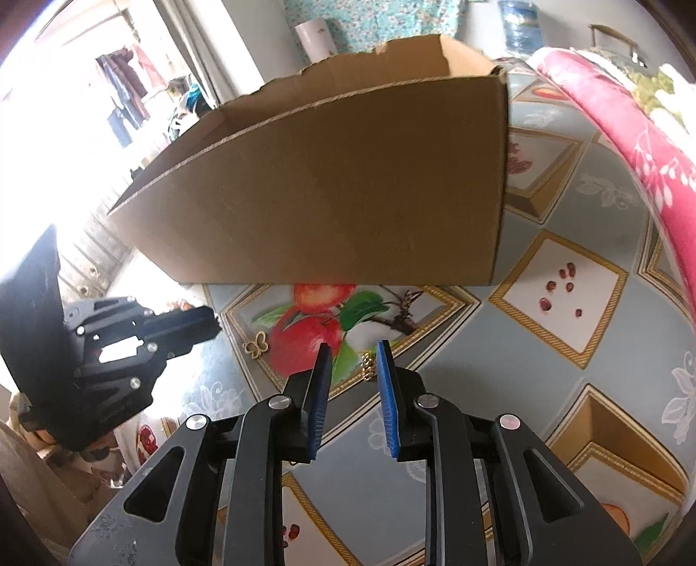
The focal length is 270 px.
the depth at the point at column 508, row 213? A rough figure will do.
Somewhere near 16 cm.

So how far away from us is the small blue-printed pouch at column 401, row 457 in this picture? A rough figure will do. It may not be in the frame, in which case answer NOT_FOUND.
NOT_FOUND

